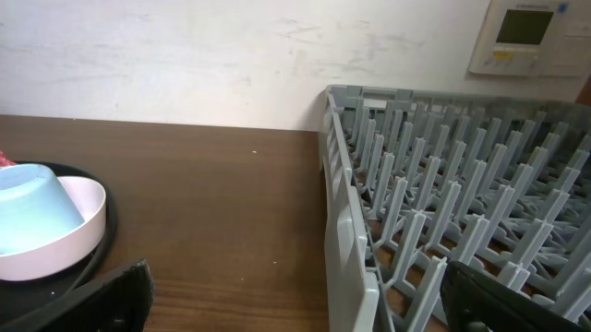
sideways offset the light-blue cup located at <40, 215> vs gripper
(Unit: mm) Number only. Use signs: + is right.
-226
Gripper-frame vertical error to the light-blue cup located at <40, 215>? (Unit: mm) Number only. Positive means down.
+80
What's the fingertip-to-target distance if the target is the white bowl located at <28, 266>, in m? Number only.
0.289
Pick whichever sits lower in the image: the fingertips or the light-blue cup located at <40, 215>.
the fingertips
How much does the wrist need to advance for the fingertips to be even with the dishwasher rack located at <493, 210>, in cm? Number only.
18.7
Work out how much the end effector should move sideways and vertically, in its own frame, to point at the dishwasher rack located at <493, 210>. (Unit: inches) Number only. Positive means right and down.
[+8.0, +3.8]
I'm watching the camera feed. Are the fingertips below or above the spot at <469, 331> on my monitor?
above
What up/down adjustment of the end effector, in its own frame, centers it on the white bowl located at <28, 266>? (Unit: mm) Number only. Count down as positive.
+117
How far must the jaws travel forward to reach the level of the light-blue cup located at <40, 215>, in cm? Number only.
14.9
